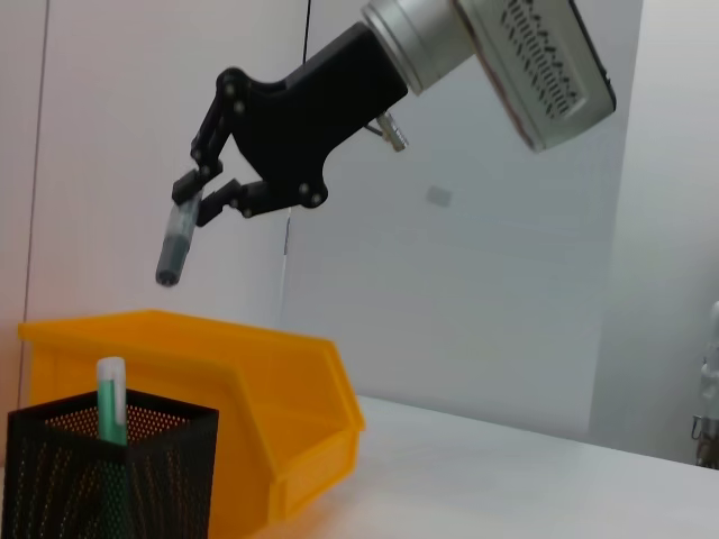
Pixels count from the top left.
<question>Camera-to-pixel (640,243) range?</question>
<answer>2176 mm</answer>
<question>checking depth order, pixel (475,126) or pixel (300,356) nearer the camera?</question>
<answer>Pixel (300,356)</answer>
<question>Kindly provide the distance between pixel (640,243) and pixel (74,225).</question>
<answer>1967 mm</answer>
